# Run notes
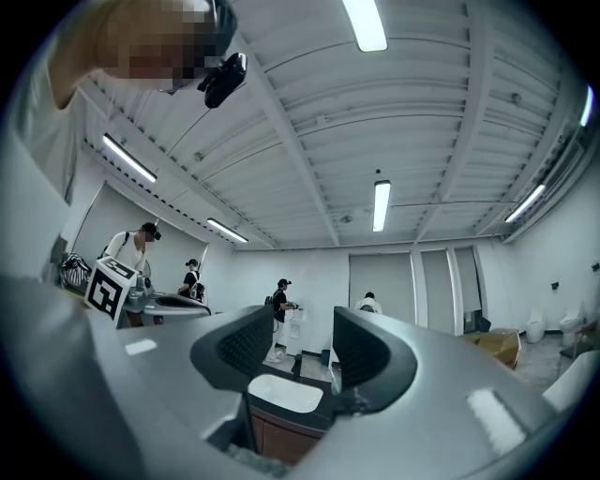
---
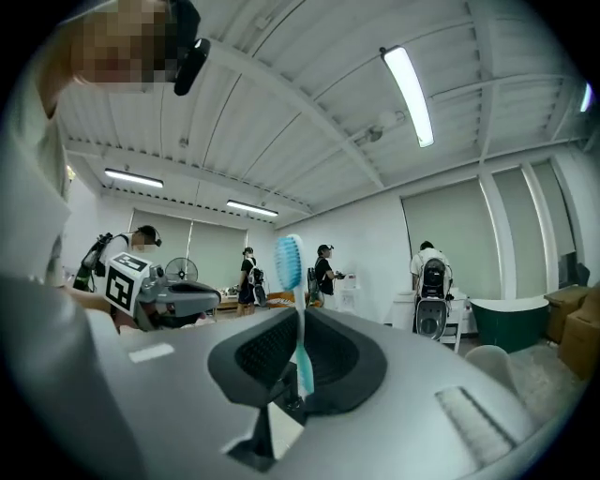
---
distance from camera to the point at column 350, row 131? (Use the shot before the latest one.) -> about 1.17 m
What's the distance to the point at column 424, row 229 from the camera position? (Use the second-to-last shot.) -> about 2.20 m
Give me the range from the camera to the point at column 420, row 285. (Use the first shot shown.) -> about 2.42 m
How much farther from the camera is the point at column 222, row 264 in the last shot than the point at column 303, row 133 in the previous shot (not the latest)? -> 2.63 m
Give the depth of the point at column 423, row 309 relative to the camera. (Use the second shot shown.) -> about 1.10 m
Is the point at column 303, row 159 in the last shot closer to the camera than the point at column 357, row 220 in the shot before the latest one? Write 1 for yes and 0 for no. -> 1
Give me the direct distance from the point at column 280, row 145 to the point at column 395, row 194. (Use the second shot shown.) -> about 2.17 m
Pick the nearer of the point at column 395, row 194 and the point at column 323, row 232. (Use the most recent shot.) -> the point at column 395, row 194
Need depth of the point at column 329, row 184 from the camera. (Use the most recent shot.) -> about 2.64 m
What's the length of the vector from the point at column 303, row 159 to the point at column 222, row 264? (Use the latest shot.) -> about 3.64 m
